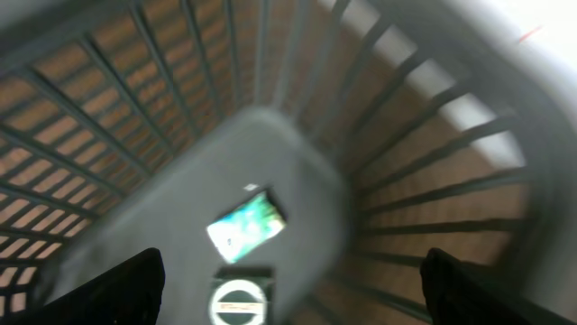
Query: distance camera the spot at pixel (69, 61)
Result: Roughly 178mm
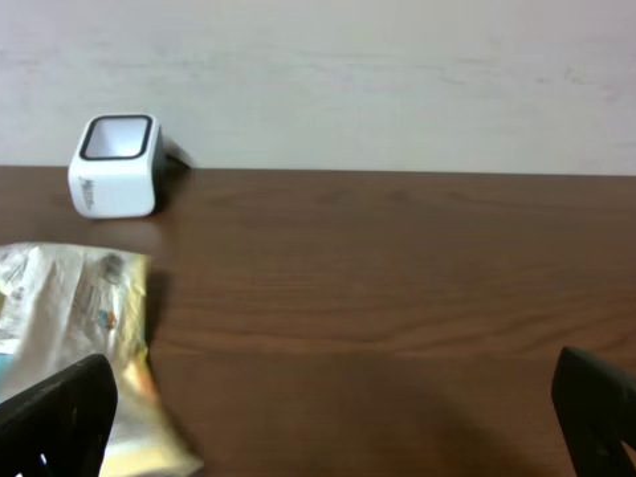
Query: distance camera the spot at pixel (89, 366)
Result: Roughly 88mm
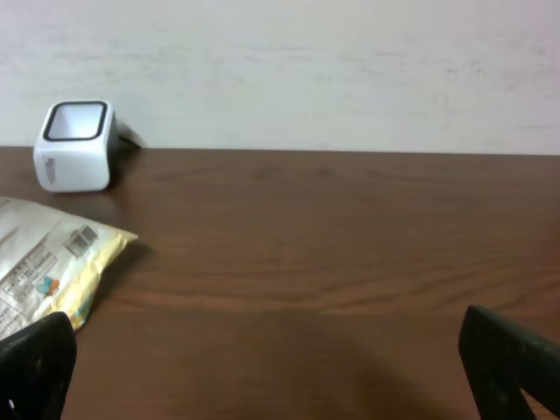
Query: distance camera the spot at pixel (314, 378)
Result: Roughly 262mm
